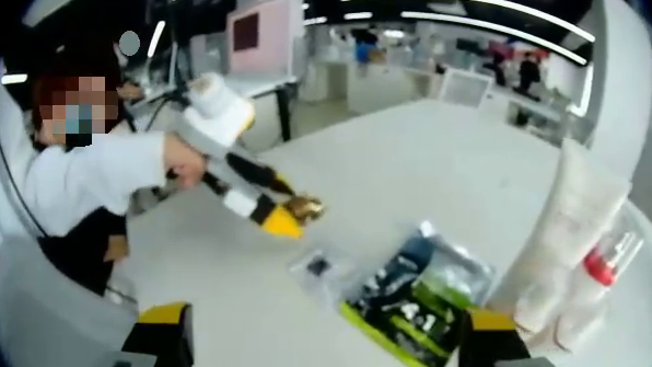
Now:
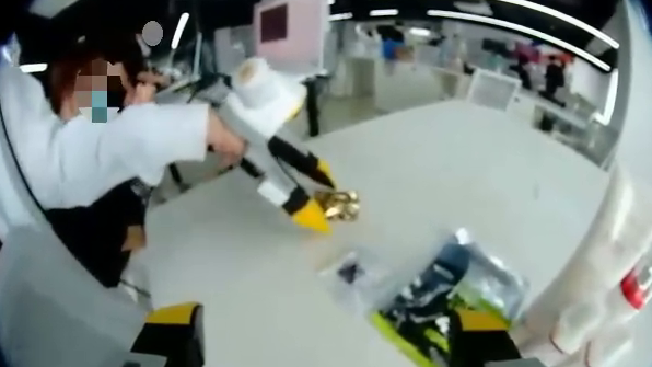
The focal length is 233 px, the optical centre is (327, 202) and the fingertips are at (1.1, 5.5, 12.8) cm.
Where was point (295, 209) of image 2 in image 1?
[263, 218]
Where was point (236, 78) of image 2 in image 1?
[194, 93]
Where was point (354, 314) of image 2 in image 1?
[324, 307]
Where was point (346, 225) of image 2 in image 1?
[313, 224]
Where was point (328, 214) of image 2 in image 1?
[297, 215]
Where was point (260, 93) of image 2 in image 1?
[218, 107]
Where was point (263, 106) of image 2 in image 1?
[220, 119]
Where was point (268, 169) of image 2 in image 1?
[231, 180]
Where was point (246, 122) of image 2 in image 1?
[206, 136]
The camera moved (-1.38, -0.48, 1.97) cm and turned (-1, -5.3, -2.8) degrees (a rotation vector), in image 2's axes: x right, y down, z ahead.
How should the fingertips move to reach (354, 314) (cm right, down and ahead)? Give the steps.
In image 1: (324, 307)
Lens distortion: too large to triangulate
Estimated depth ≈ 19.3 cm
Right of the camera ≈ 2.5 cm
Down from the camera ≈ 10.2 cm
Offset = (right, down, depth) - fingertips = (2.5, 10.2, 19.3) - (1.1, 5.5, 12.8) = (1.4, 4.7, 6.5) cm
Would the fingertips close on that exact spot? no
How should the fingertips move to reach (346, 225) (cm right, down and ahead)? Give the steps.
In image 1: (313, 224)
Lens distortion: small
With the camera's turn undone = (313, 224) rotated by (1, 5.3, 2.8) degrees = (334, 220)
Shift in x = 334 - 346 = -12 px
Pixels from centre = 334 - 327 = 7 px
Depth = (focal length × move right - pixels from centre × move ahead) / shift = (233 × (-1.38) - 7 × 1.97) / (-12) = (-321.54 - 13.79) / (-12) = -335.33 / (-12) = 27.9 cm
Right of the camera = (x - centre x) × depth / focal length = (346 - 327) × 27.9 / 233 = 2.3 cm
Down from the camera = (y - centre y) × depth / focal length = (225 - 202) × 27.9 / 233 = 2.8 cm
Offset = (right, down, depth) - fingertips = (2.3, 2.8, 27.9) - (1.1, 5.5, 12.8) = (1.2, -2.7, 15.1) cm
Would the fingertips close on that exact spot? no
